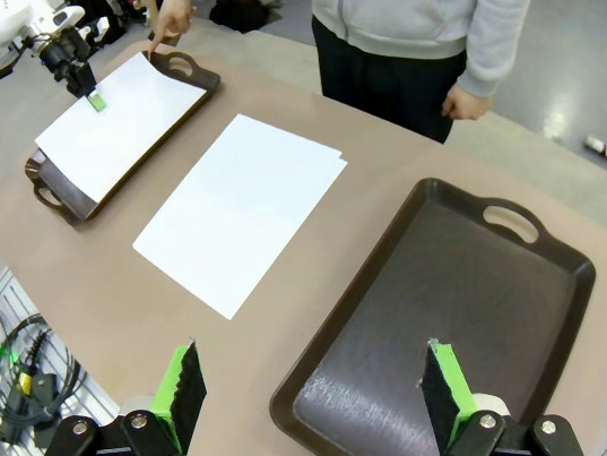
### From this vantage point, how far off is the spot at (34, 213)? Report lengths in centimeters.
68.3

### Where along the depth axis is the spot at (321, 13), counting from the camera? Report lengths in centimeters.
74.5

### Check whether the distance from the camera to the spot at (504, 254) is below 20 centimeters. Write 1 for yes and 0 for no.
0

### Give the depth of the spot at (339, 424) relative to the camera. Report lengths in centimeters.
43.6

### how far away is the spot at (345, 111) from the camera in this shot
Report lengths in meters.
0.674

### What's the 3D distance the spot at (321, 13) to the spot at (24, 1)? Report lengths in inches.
23.2

